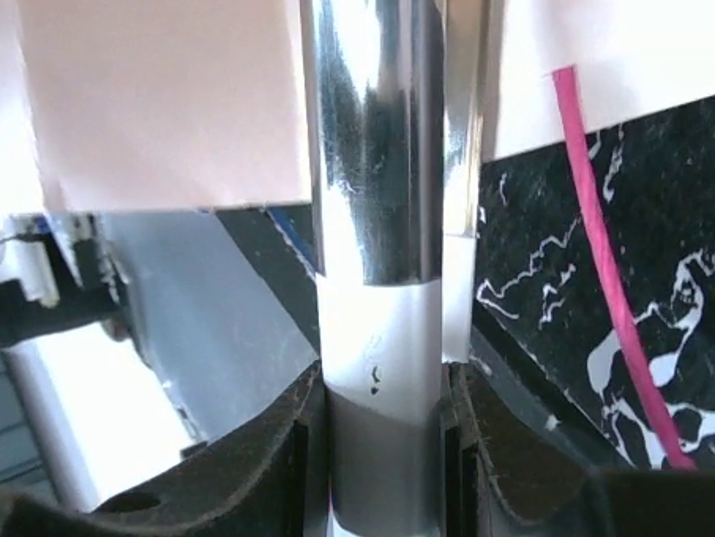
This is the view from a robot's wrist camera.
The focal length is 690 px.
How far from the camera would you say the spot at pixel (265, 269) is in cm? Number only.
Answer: 40.1
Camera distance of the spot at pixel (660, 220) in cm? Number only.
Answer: 15.6
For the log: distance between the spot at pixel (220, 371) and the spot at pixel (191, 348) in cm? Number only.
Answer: 7.7
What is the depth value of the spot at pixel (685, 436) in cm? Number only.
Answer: 16.8
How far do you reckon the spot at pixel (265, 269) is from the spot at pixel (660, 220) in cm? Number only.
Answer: 27.4
